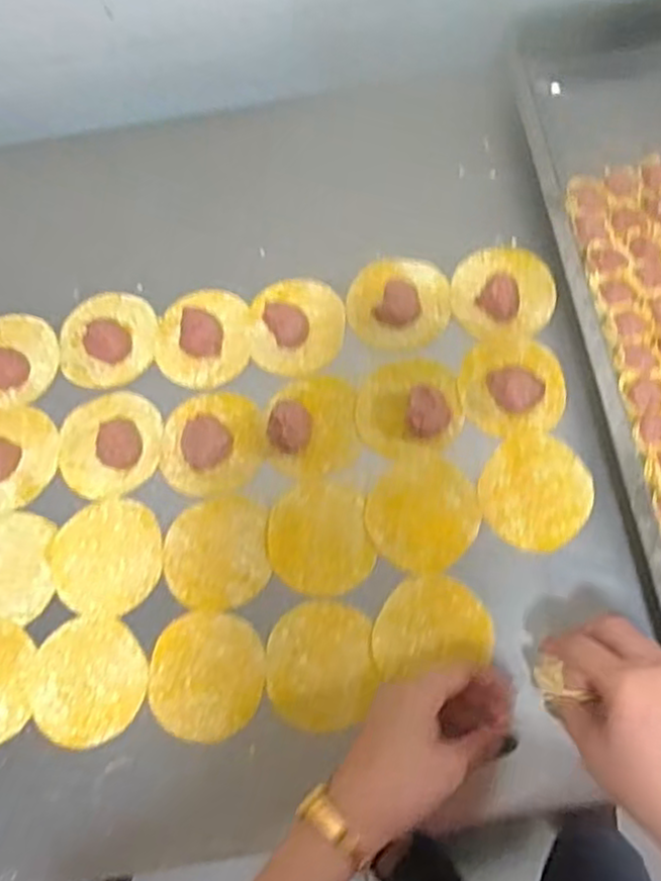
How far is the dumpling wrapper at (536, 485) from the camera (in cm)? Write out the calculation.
Edges: (535, 432), (535, 552)
True size ≈ 8.8 cm
Size in the image = 552 − 432 = 120 px
Focal length ≈ 730 px
Depth = focal length × true size / size in the image = 730 × 8.8 / 120 = 53.5 cm
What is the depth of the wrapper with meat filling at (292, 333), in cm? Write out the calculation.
Edges: (296, 278), (296, 377)
True size ≈ 8.0 cm
Size in the image = 377 − 278 = 99 px
Depth = focal length × true size / size in the image = 730 × 8.0 / 99 = 59.0 cm
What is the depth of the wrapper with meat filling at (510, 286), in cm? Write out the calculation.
Edges: (450, 291), (557, 292)
True size ≈ 8.6 cm
Size in the image = √((557 − 450)² + (292 − 291)²) = 107 px
Depth = focal length × true size / size in the image = 730 × 8.6 / 107 = 58.7 cm
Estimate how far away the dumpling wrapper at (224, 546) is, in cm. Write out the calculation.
Edges: (217, 496), (217, 611)
True size ≈ 8.4 cm
Size in the image = 611 − 496 = 115 px
Depth = focal length × true size / size in the image = 730 × 8.4 / 115 = 53.3 cm
